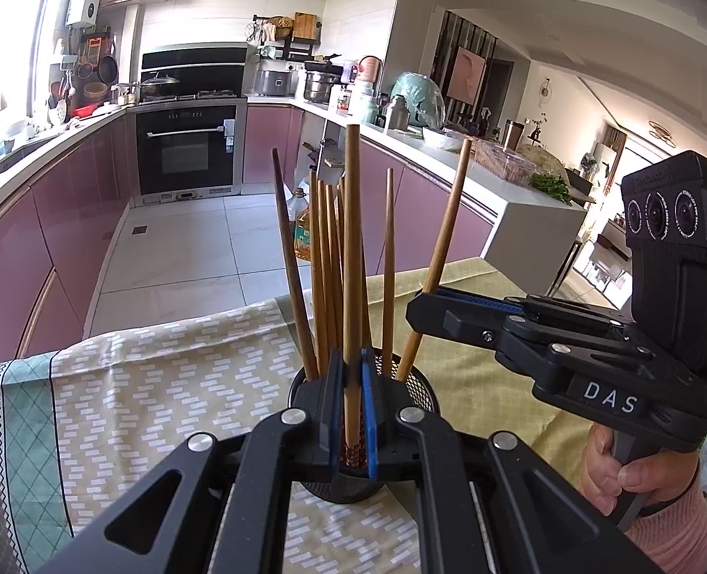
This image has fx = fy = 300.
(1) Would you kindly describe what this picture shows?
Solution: A black gripper reaches towards thin wooden sticks standing in a mesh cup on a cloth-covered surface, with a second hand-held gripper at the right and a kitchen with purple cabinets behind.
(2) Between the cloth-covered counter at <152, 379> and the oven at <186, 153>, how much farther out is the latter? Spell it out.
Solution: one hundred fifty-six centimetres
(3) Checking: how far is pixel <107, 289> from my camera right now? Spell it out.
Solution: one hundred seventeen centimetres
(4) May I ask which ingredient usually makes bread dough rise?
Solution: Yeast
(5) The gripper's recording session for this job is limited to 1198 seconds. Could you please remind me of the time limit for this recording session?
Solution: The recording session is limited to 1198 seconds.
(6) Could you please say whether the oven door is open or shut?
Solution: The oven door is shut.
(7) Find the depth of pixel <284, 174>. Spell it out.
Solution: two hundred twenty-five centimetres
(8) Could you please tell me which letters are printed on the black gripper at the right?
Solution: DAS
